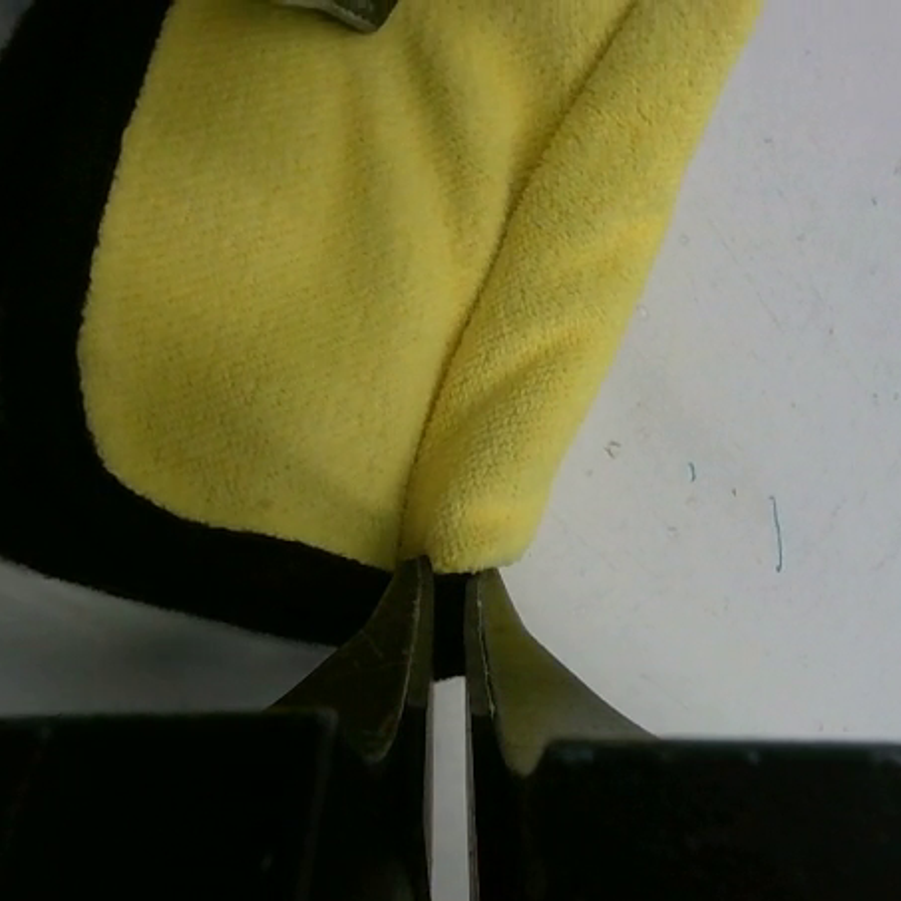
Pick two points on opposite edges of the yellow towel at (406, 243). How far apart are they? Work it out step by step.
True span ~ 10.2 cm
Edges: (118, 169), (634, 302)
Span in pixels = sqrt((634 - 118)**2 + (302 - 169)**2) = 533 px
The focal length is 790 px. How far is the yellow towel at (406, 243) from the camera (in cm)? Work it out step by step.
Depth = focal length * true span / span in pixels = 790 * 10.2 / 533 = 15.1 cm
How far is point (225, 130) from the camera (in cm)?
13.3
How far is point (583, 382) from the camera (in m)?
0.161
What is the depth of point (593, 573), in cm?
19.7
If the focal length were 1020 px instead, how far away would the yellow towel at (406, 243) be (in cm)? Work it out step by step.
Depth = focal length * true span / span in pixels = 1020 * 10.2 / 533 = 19.5 cm
